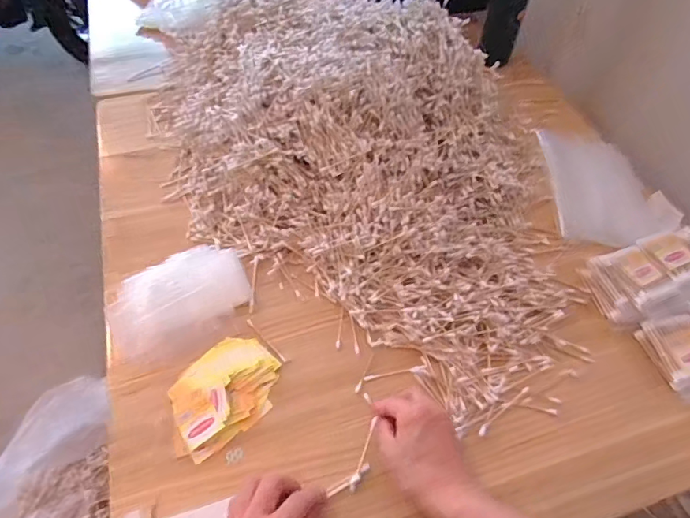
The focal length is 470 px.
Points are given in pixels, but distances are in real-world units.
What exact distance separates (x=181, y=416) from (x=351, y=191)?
0.321m

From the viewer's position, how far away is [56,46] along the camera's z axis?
1783 mm

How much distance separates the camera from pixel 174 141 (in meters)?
0.707

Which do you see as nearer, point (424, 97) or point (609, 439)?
point (609, 439)

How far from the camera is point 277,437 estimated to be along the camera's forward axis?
48.8 centimetres

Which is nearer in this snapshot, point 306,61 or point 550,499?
point 550,499

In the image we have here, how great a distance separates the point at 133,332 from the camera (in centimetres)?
51.3

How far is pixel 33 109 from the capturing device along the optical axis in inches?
73.69

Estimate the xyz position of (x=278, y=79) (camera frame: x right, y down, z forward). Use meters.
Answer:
(-0.086, -0.232, 0.610)

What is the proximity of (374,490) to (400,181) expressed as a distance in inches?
13.88

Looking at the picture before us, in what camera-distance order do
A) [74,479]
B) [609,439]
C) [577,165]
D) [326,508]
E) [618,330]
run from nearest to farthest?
[326,508], [609,439], [618,330], [577,165], [74,479]

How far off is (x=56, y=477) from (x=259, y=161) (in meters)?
0.694

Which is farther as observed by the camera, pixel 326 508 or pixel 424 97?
pixel 424 97

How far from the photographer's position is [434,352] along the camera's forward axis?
52.7 centimetres

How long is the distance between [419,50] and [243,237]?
35.8 cm

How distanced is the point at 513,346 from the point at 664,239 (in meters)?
0.225

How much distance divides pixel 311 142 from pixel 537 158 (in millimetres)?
347

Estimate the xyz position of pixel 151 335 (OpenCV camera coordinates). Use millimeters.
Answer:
(-215, 85, 519)

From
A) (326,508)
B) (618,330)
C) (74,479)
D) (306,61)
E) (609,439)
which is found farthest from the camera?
(74,479)

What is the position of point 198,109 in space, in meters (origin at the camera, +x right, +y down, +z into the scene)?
(-0.215, -0.219, 0.689)

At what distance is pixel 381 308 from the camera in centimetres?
54.1

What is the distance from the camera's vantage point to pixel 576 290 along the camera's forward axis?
0.581m

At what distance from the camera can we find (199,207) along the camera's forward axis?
630 millimetres
